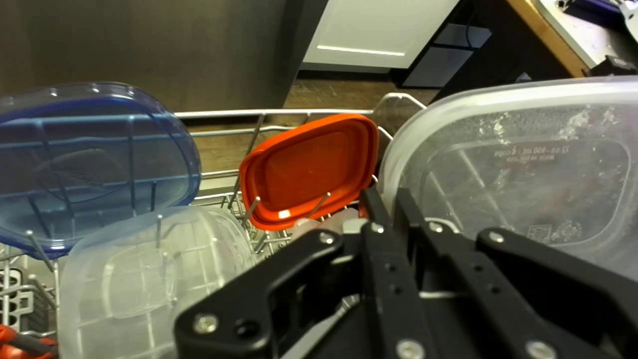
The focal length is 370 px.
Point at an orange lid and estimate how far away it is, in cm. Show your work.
Pixel: (312, 172)
Endpoints: (242, 198), (378, 145)
Span in the image = √((378 - 242)² + (198 - 145)²) = 146 px
Real span ≈ 16.5 cm
Depth = focal length · real span / span in the image = 370 · 16.5 / 146 = 41.8 cm
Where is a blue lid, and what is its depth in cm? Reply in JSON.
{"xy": [94, 170], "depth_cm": 29.4}
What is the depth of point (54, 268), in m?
0.333
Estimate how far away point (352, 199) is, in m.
0.473
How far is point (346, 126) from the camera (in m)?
0.384
